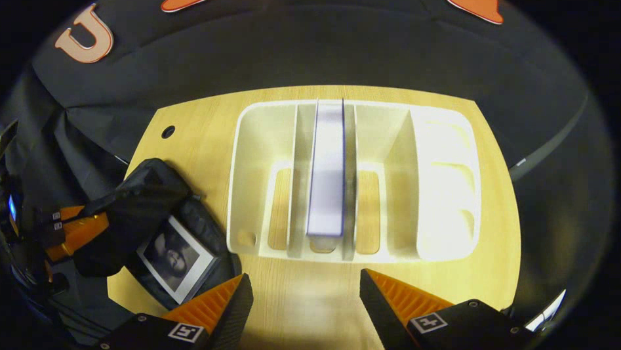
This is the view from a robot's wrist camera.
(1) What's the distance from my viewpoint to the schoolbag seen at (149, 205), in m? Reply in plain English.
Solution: The schoolbag seen at (149, 205) appears at a camera distance of 0.294 metres.
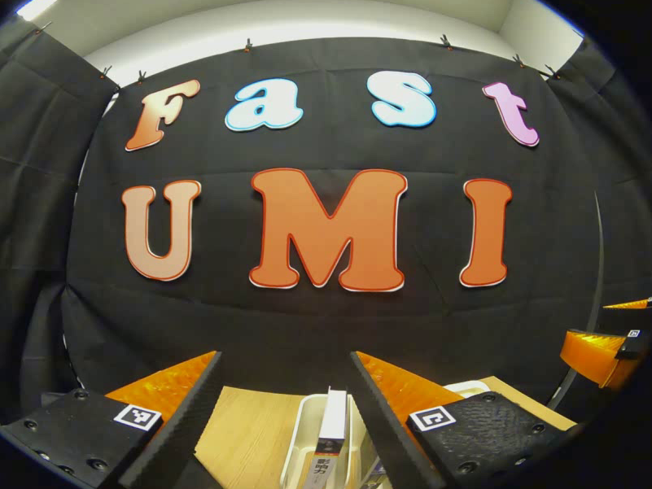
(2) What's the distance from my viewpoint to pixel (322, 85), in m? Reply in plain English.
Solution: Pixel (322, 85) appears at a camera distance of 0.642 metres.
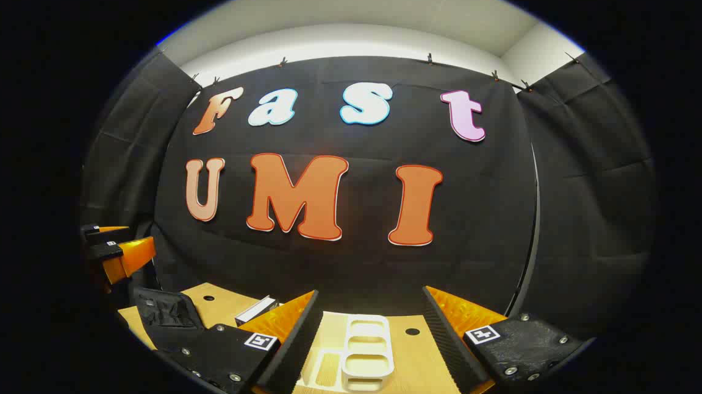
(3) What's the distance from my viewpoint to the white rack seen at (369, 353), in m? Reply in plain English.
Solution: The white rack seen at (369, 353) appears at a camera distance of 0.286 metres.
